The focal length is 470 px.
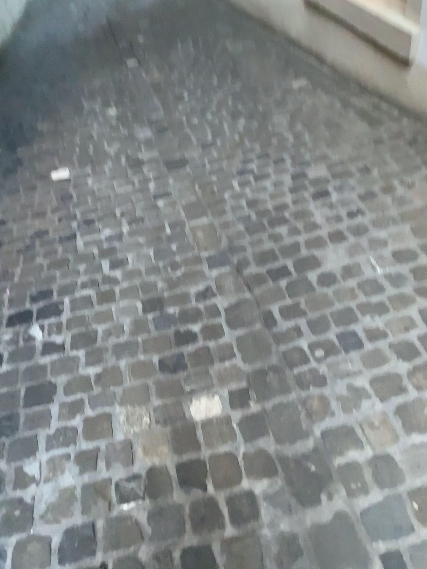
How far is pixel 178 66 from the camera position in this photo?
4.07 metres

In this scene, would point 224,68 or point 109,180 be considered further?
point 224,68

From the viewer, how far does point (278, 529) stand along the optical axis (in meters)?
1.16

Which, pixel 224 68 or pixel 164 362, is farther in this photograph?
pixel 224 68

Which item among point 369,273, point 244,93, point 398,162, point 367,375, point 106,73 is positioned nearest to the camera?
point 367,375

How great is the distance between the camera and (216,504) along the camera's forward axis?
1.20 metres

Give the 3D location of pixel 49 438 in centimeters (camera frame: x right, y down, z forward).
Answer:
(-48, 47, 139)

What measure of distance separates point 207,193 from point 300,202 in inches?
19.3

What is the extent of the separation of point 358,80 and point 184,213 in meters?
1.54

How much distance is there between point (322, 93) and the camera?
2996 mm

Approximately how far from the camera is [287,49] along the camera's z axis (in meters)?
3.82

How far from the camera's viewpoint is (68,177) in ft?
9.08

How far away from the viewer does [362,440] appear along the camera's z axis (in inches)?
50.1

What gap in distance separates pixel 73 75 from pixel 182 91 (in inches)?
56.8

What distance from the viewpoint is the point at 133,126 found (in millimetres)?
3227

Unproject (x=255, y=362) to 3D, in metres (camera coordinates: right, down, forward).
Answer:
(0.14, 0.27, 1.53)

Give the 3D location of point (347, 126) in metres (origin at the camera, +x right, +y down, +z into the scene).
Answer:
(0.74, -0.84, 2.60)

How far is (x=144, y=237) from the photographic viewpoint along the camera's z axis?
216 cm

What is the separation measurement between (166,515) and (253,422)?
0.34 metres

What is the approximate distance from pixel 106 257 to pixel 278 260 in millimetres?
751

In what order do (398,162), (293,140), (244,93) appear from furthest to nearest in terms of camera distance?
(244,93) → (293,140) → (398,162)

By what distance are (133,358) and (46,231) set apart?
3.44 ft

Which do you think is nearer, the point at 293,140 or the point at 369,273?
the point at 369,273
